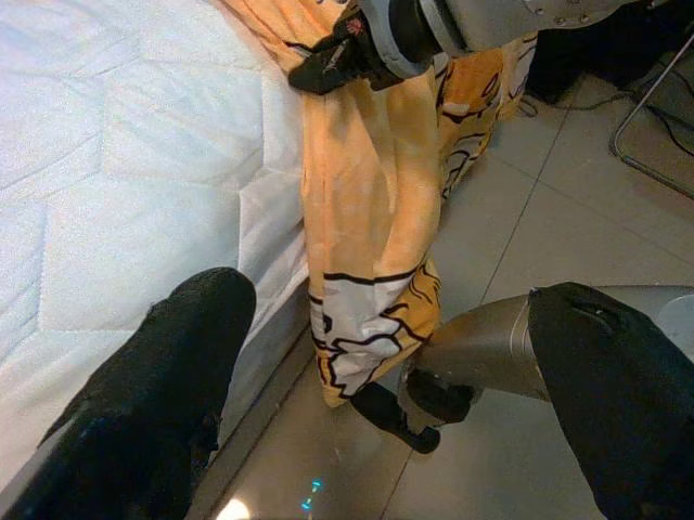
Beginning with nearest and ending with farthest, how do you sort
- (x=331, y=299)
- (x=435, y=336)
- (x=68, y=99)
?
(x=68, y=99)
(x=331, y=299)
(x=435, y=336)

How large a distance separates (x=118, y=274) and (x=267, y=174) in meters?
0.12

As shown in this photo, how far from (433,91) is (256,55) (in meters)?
0.18

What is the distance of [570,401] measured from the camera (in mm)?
84

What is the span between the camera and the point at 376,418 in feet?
2.66

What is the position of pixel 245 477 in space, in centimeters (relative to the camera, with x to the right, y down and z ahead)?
(-17.9, 36.6, 75.1)

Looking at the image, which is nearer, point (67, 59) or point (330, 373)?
point (67, 59)

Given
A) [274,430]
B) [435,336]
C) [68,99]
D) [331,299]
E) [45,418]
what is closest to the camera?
[45,418]

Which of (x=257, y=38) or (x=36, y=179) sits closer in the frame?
(x=36, y=179)

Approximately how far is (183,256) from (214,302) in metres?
0.22

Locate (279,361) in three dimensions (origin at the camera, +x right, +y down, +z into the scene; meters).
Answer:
(-0.082, 0.114, 0.508)

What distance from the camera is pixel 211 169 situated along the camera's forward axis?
12.19 inches

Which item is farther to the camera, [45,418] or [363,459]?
[363,459]

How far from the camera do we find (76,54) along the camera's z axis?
32.6 centimetres

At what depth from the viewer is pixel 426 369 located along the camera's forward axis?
0.54 metres

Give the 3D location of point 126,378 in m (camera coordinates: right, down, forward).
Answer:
(-0.032, 0.016, 0.062)

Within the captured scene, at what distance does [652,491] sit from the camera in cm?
6.4

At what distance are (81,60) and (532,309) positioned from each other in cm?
36.3

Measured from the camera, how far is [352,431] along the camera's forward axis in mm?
807

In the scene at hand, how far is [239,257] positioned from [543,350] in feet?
0.82

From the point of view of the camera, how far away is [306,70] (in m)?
0.32

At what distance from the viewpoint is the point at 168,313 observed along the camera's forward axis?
0.08 meters
